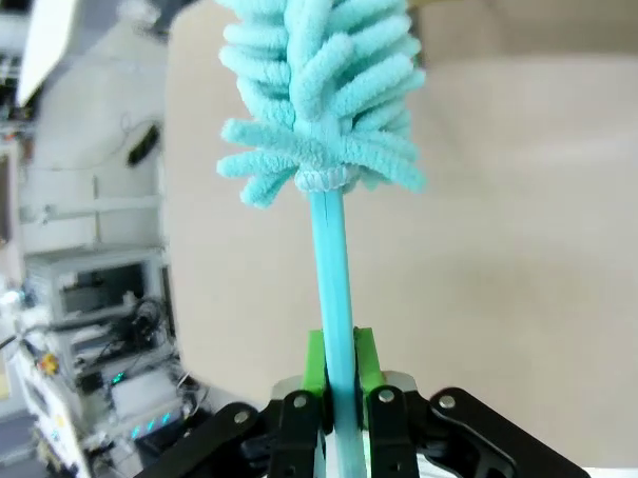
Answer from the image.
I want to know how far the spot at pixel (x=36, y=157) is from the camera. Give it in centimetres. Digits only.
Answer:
346.9
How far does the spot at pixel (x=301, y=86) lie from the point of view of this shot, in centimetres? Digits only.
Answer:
9.6
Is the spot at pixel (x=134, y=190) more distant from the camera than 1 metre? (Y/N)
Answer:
Y
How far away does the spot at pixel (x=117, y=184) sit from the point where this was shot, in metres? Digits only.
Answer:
2.296
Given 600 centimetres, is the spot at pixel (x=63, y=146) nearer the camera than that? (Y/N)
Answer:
Y
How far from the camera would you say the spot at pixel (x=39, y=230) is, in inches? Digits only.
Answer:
116.9
